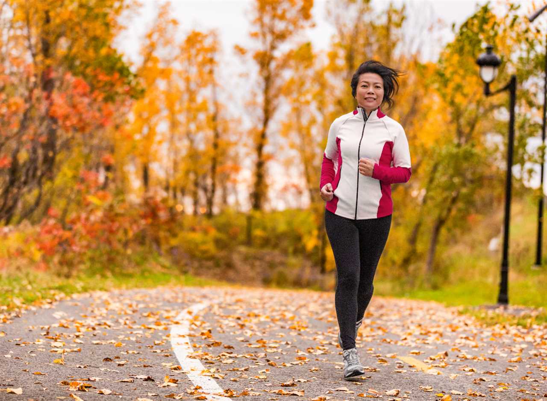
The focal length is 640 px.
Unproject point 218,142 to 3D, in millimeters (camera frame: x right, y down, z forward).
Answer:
(-2851, -3029, 33062)

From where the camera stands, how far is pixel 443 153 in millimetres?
18875

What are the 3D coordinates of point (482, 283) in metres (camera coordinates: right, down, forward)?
(6.72, 2.66, 20.48)

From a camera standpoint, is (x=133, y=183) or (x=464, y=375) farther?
(x=133, y=183)

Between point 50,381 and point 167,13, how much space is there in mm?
27896

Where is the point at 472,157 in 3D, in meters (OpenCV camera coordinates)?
(5.94, -1.27, 19.02)

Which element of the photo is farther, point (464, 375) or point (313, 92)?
point (313, 92)

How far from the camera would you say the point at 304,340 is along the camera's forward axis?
24.3 feet

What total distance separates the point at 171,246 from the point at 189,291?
12675mm

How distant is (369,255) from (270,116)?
26.0m

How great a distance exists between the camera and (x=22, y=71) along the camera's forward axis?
12.7 meters

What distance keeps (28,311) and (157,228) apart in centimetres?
1620

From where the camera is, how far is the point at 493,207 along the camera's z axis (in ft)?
105

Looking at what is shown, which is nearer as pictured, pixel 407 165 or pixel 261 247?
pixel 407 165

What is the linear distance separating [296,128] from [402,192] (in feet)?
24.9

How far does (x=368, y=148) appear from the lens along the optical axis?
5.23 meters

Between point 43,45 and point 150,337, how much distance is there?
1041 cm

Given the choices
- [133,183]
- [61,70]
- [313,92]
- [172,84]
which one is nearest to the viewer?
[61,70]

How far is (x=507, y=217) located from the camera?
12648 millimetres

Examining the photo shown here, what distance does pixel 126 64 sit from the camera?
18891 mm

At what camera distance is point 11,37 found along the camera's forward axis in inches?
482

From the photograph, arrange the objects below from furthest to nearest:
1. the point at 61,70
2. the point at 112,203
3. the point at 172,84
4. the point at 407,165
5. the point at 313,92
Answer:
1. the point at 172,84
2. the point at 313,92
3. the point at 112,203
4. the point at 61,70
5. the point at 407,165

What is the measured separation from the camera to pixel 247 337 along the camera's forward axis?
24.2 ft
